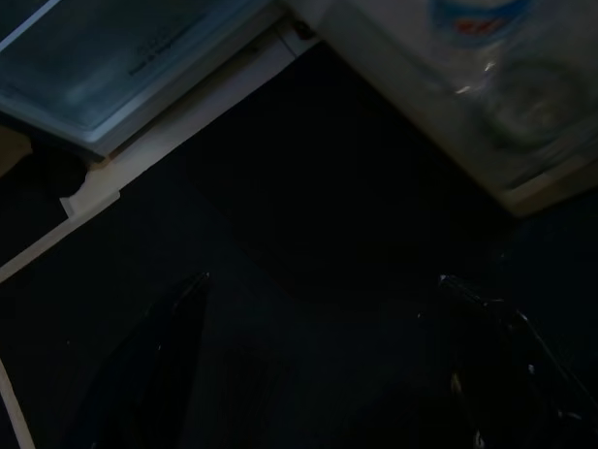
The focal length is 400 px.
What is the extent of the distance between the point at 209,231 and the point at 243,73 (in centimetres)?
16.2

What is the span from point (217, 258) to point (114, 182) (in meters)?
0.146

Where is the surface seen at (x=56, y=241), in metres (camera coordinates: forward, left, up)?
(0.383, 0.236, -0.017)

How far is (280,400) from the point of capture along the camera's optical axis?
0.277 metres

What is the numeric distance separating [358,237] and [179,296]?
0.231 m

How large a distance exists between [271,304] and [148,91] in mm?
239

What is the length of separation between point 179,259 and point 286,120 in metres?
0.156

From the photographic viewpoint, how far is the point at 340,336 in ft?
0.928

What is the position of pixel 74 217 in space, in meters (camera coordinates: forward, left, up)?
(0.390, 0.223, 0.007)

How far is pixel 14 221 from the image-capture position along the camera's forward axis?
0.403 m

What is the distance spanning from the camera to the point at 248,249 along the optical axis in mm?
329

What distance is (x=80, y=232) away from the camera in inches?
14.99

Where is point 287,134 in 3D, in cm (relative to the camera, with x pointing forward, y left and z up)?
(35.6, 1.1, 8.1)

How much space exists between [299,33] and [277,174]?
0.467 feet

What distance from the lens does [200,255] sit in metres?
0.340

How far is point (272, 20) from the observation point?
1.243 feet

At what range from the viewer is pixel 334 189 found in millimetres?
324

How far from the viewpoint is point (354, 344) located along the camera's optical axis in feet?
0.913
